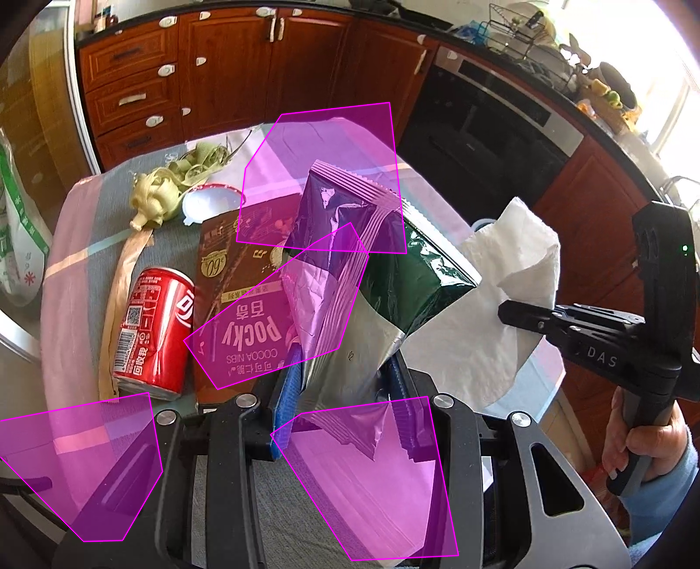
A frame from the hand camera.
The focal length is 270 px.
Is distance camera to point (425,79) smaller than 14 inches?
no
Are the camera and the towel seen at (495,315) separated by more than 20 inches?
no
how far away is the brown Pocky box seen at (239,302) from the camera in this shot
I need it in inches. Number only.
7.5
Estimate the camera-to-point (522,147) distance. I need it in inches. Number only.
23.8
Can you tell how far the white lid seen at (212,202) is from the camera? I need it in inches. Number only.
10.6
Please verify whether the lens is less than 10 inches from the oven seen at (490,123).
no
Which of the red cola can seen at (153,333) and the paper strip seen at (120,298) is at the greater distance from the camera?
paper strip
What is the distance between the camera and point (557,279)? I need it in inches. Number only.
5.7
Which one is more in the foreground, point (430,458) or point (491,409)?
point (430,458)
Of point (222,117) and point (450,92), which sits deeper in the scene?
point (222,117)
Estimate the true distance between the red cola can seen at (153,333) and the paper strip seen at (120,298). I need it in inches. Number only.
3.4
